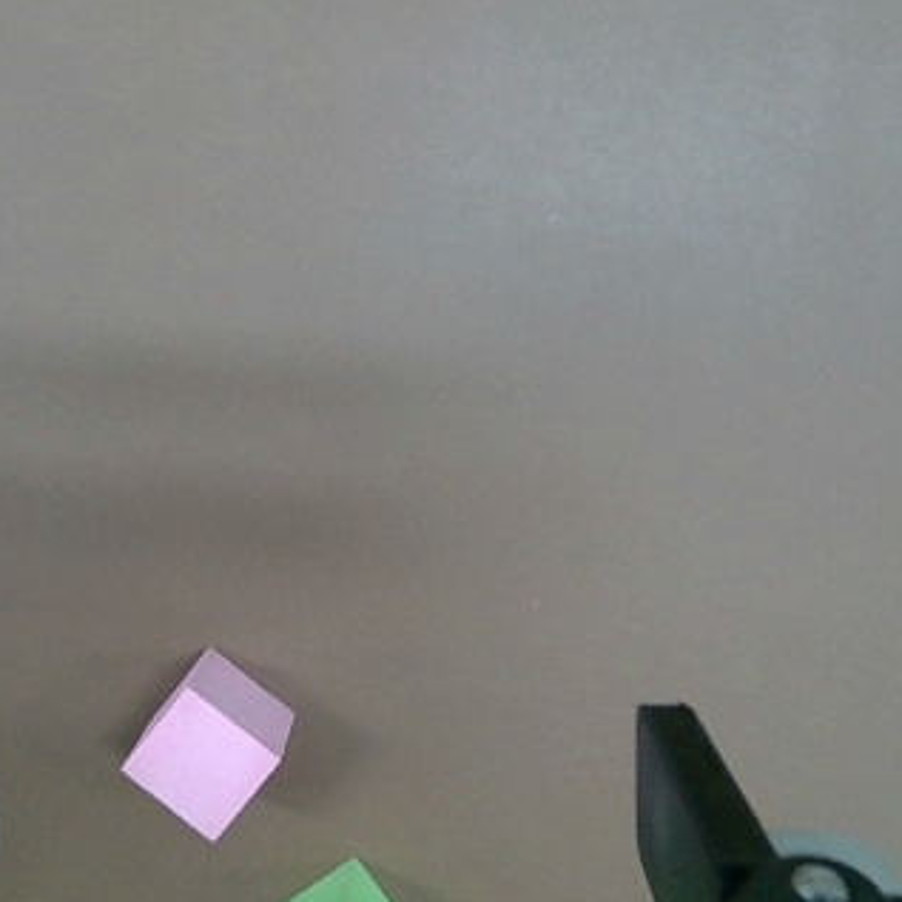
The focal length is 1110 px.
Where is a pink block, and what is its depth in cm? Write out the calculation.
Location: (214, 741)
Edge pixels: (167, 803), (258, 687)
Span in the image = √((258 − 167)² + (803 − 687)²) = 147 px
Actual span ≈ 7.5 cm
Distance from the camera = focal length × actual span / span in the image = 1110 × 7.5 / 147 = 56.6 cm
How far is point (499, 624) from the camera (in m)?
0.614
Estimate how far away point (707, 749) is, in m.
0.134
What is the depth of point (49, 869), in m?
0.643
